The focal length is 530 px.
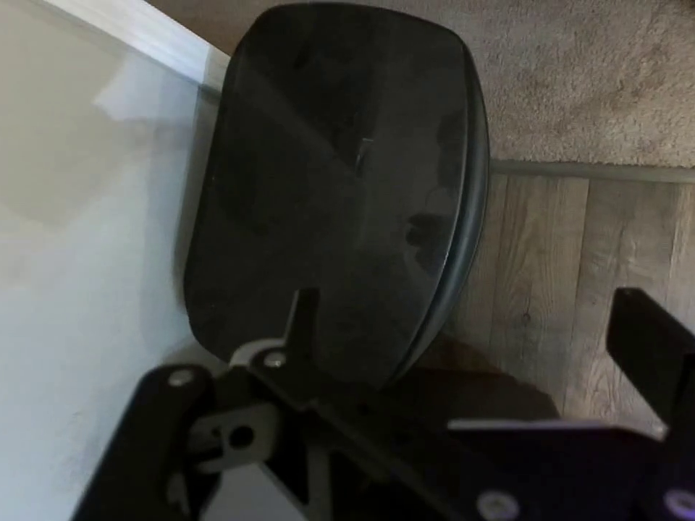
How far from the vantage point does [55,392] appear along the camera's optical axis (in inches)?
22.40

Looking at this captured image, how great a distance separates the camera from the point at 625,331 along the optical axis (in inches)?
5.90

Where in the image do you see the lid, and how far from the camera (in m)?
[346,166], 0.520 m

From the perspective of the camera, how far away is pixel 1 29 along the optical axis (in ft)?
1.550

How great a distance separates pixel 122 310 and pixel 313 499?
1.946 ft

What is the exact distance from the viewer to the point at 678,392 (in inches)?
4.87

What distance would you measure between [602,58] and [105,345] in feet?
3.162

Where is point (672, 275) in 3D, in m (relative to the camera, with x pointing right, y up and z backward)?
(0.596, -0.027, -0.948)

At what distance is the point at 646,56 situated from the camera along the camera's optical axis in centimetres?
95.2

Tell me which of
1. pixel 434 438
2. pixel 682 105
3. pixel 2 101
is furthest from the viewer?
pixel 682 105

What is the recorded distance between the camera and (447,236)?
495 millimetres

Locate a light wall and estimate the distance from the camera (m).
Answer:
[12,290], 0.513 m

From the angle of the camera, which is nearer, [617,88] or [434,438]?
[434,438]

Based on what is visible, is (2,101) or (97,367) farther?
(97,367)

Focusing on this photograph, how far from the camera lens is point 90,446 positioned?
0.620 metres

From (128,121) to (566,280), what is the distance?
2.646 feet

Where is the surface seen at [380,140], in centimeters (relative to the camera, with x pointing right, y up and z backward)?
(3.2, 11.6, -50.9)

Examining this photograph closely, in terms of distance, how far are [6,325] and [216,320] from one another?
0.193 metres

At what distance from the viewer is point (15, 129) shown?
493 mm
